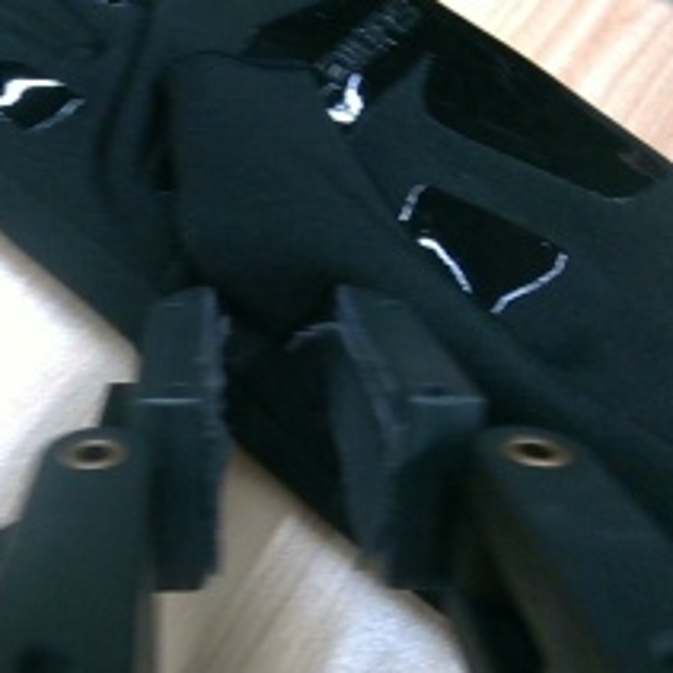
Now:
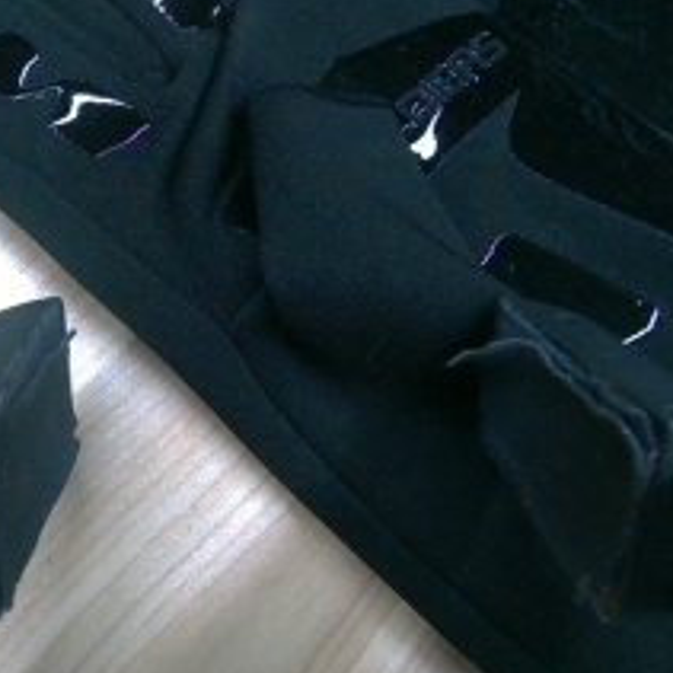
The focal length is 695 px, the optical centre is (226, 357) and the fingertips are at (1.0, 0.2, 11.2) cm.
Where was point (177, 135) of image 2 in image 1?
[104, 107]
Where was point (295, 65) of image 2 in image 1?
[217, 33]
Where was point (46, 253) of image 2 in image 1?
out of view
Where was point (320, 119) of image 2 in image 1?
[241, 85]
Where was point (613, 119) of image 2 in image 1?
[518, 79]
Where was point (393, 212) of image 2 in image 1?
[314, 167]
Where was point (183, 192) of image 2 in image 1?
[111, 160]
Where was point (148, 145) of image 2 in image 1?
[77, 118]
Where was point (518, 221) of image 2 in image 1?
[434, 173]
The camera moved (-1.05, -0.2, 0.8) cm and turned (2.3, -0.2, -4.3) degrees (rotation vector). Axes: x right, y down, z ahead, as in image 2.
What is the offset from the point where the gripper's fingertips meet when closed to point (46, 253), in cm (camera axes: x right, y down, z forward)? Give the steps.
In image 1: out of view, so can't triangulate
Depth by eye ≈ 10.7 cm
Right of the camera = (x - centre x) × depth / focal length = (46 - 226) × 10.7 / 695 = -2.8 cm
Down from the camera = (y - centre y) × depth / focal length = (253 - 357) × 10.7 / 695 = -1.6 cm
Offset = (right, down, depth) - fingertips = (-2.8, -1.6, 10.7) - (1.0, 0.2, 11.2) = (-3.8, -1.8, -0.5) cm
Between the fingers? no
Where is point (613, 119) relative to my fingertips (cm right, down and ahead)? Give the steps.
In image 1: (518, 79)
Lens distortion: small
Corrected for the turn = (518, 79) rotated by (-2.3, 0.2, 4.3) degrees = (535, 133)
Shift in x = 535 - 613 = -78 px
Pixels from centre = 535 - 226 = 309 px
Depth = (focal length × move right - pixels from centre × move ahead) / shift = (695 × (-1.05) - 309 × 0.8) / (-78) = (-729.75 - 247.2) / (-78) = -976.95 / (-78) = 12.5 cm
Right of the camera = (x - centre x) × depth / focal length = (613 - 226) × 12.5 / 695 = 7.0 cm
Down from the camera = (y - centre y) × depth / focal length = (119 - 357) × 12.5 / 695 = -4.3 cm
Offset = (right, down, depth) - fingertips = (7.0, -4.3, 12.5) - (1.0, 0.2, 11.2) = (6.0, -4.5, 1.3) cm
Between the fingers? no
